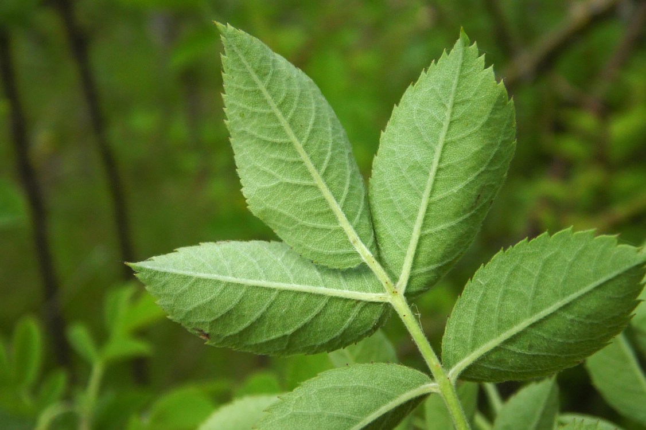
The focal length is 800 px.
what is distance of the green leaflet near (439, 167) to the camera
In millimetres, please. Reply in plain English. The camera is 94 mm from the green leaflet near (439, 167).
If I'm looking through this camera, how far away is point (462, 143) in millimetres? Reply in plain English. Somewhere near 93 mm.
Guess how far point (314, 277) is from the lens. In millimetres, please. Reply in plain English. Looks like 95 mm.
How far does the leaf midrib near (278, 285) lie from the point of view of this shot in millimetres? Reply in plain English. Roughly 93 mm from the viewpoint.
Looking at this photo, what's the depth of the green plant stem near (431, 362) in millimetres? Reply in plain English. 92 mm.
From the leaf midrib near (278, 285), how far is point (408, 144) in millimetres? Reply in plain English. Just about 23 mm.
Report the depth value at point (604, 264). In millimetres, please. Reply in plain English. Point (604, 264) sits about 85 mm away.
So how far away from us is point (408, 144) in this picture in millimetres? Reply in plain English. Approximately 96 mm.
